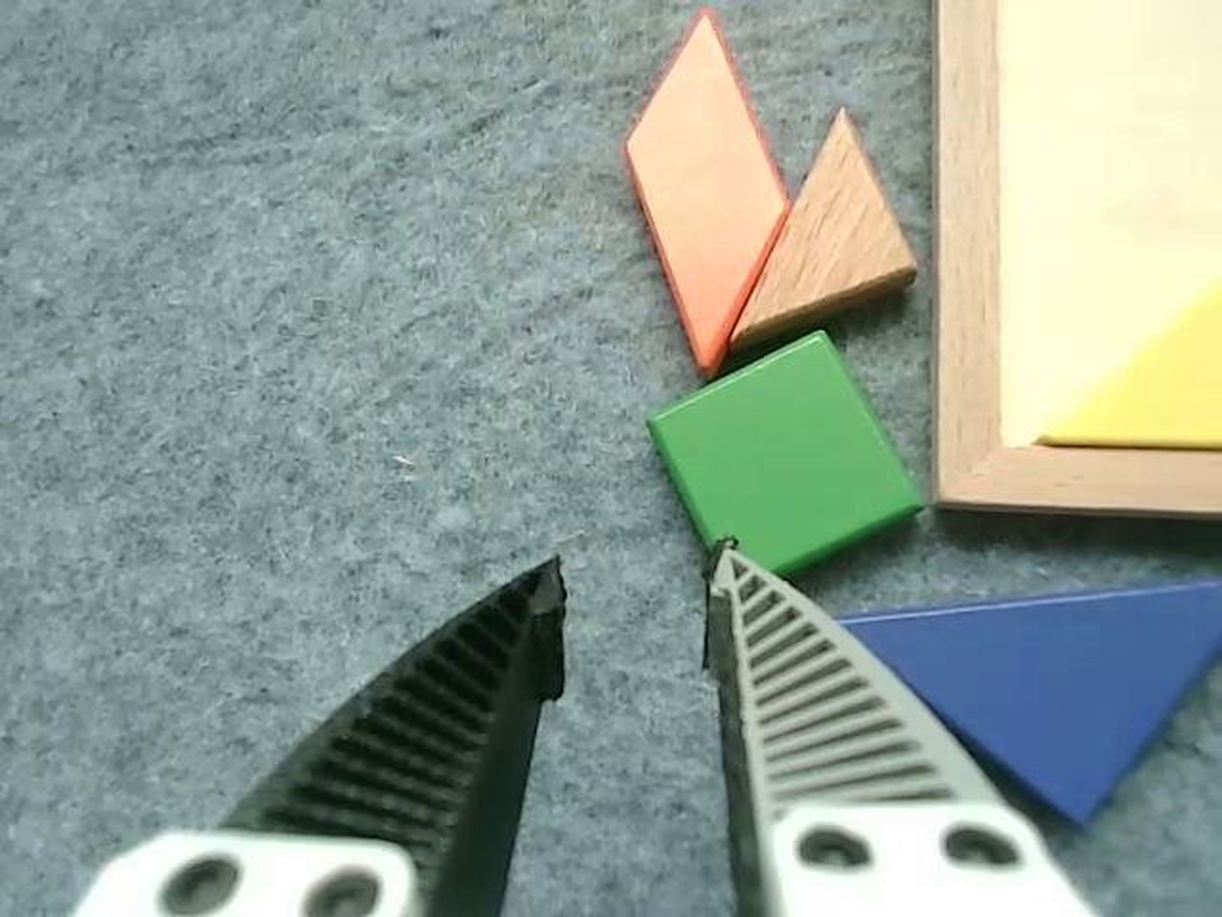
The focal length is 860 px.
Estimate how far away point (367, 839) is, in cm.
7.6
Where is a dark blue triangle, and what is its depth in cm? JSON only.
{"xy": [1070, 669], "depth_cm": 13.0}
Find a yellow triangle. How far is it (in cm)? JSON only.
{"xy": [1156, 392], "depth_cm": 13.5}
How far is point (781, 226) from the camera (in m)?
0.155
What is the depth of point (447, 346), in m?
0.175
